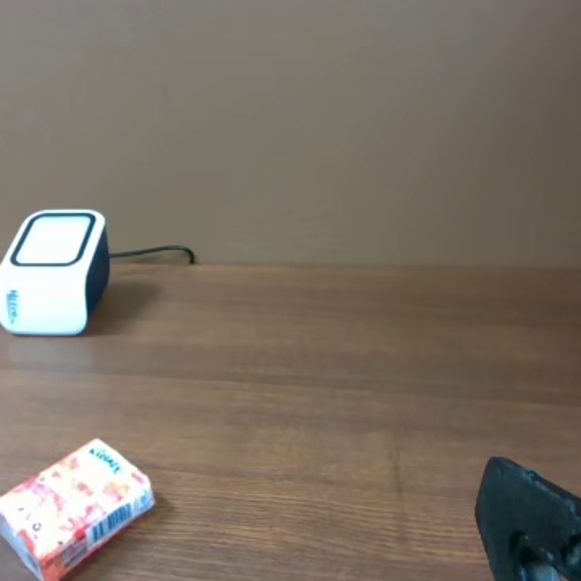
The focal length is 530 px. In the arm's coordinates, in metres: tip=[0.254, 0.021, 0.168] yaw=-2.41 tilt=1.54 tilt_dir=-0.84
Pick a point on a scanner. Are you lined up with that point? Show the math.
Scanner: pixel (50, 273)
Spot straight below the gripper: below the picture
Gap right in the picture ≈ -0.169 m
Gap up in the picture ≈ 0.371 m
Picture right, in the arm's axes = (cos(yaw), sin(yaw)) = (cos(-2.41), sin(-2.41)) = (-0.744, -0.668)
Picture up, in the arm's axes = (-sin(yaw), cos(yaw)) = (0.668, -0.744)
Move = gap right × picture right + gap up × picture up = -0.169 × (-0.744, -0.668) + 0.371 × (0.668, -0.744) = (0.374, -0.163) m
New position = tip + move = (0.254, 0.021) + (0.374, -0.163) = (0.628, -0.142) m
Distance to move = √(0.374² + (-0.163)²) = 0.408 m
Lined up (within 0.02 m)? 0.408 ≥ 0.02, so no
